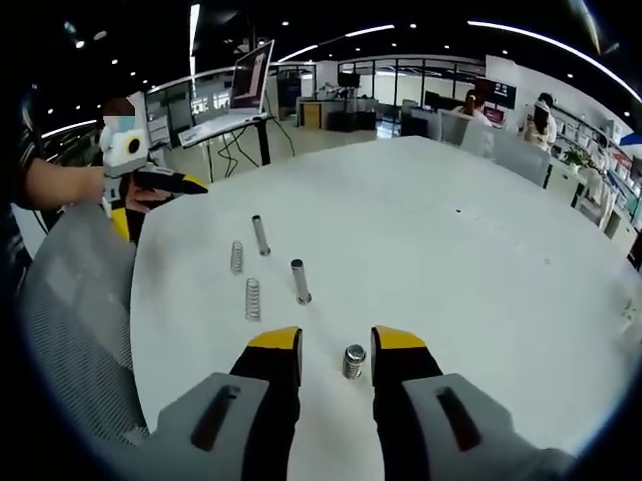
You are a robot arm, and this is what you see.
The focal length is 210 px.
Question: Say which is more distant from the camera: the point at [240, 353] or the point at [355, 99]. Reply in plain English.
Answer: Checking the point at [240, 353] against the point at [355, 99], the farther from the camera turns out to be the point at [355, 99].

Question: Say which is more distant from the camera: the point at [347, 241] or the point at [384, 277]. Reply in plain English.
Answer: Checking the point at [347, 241] against the point at [384, 277], the farther from the camera turns out to be the point at [347, 241].

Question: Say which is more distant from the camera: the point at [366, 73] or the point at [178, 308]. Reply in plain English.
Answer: Checking the point at [366, 73] against the point at [178, 308], the farther from the camera turns out to be the point at [366, 73].

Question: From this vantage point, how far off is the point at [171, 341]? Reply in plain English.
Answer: Looking through the camera, the point at [171, 341] is about 174 mm away.

